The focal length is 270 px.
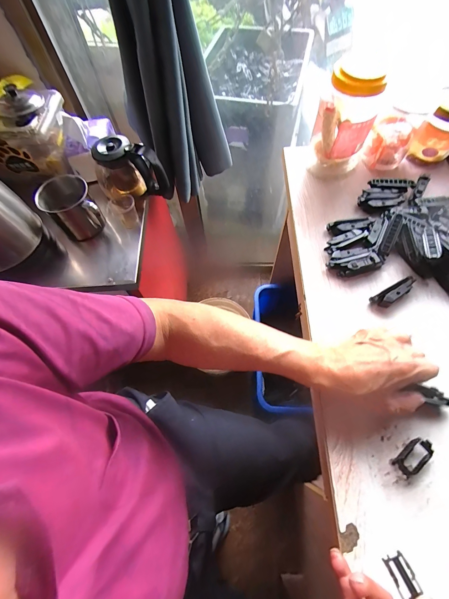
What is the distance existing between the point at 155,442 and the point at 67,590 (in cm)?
21.1

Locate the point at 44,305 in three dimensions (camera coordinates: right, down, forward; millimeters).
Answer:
(-161, 6, 241)

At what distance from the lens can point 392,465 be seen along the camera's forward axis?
32.5 cm

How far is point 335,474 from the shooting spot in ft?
1.06

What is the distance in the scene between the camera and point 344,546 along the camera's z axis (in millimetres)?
294

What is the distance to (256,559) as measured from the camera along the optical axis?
0.87 m

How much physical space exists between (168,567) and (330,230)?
51.4cm

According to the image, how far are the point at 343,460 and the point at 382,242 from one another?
33.6 cm

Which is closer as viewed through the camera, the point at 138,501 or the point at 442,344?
the point at 138,501

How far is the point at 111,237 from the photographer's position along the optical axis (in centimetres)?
59.6

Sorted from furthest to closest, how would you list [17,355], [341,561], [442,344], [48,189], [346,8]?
[346,8] → [48,189] → [442,344] → [341,561] → [17,355]

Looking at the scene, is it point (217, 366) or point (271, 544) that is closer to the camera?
point (217, 366)

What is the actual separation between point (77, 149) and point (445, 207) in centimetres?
75.6

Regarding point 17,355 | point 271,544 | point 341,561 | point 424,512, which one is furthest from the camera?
point 271,544

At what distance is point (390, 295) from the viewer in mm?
405

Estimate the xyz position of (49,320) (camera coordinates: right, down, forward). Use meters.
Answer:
(-0.155, 0.019, 0.239)

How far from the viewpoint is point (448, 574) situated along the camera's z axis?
284 millimetres

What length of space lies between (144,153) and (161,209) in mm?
796

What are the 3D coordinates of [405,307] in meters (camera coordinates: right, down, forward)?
(0.279, 0.012, 0.416)

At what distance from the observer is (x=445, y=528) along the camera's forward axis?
0.988 feet

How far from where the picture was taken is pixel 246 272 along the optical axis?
1343 millimetres

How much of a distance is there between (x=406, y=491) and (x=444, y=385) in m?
0.14
